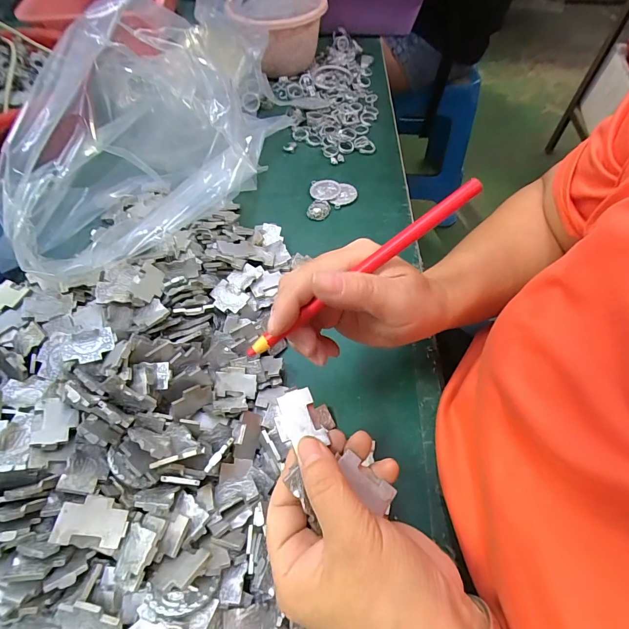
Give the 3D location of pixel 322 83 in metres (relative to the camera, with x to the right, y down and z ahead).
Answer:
(0.011, -0.345, 0.549)

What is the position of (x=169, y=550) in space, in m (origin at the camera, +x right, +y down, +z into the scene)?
(-0.080, 0.130, 0.203)

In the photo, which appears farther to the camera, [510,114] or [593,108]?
[510,114]

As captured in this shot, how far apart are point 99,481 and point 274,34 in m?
0.560

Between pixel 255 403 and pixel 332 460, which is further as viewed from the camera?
pixel 255 403

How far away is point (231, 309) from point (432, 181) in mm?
1045

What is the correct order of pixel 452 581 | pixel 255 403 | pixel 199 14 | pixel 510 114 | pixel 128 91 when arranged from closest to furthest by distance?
pixel 452 581 < pixel 255 403 < pixel 128 91 < pixel 199 14 < pixel 510 114

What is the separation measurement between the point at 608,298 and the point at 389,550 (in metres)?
0.152

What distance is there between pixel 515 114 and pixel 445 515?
5.776 feet

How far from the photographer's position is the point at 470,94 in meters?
0.974

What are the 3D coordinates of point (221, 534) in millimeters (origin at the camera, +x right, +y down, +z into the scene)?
(-55, 131, 219)

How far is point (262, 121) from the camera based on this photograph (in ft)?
1.589

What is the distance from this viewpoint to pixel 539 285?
0.219 meters

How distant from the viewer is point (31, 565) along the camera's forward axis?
0.195 m

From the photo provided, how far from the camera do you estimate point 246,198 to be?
1.441 feet

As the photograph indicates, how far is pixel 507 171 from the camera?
4.613ft

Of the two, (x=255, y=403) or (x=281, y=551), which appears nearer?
(x=281, y=551)

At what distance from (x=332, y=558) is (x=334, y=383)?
16.8 cm

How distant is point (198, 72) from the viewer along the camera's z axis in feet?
1.094

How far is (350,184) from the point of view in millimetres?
450

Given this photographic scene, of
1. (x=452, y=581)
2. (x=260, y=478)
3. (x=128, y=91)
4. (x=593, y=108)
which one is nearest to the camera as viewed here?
(x=452, y=581)

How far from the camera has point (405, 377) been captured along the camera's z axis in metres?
0.324

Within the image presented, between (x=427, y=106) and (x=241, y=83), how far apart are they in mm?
651
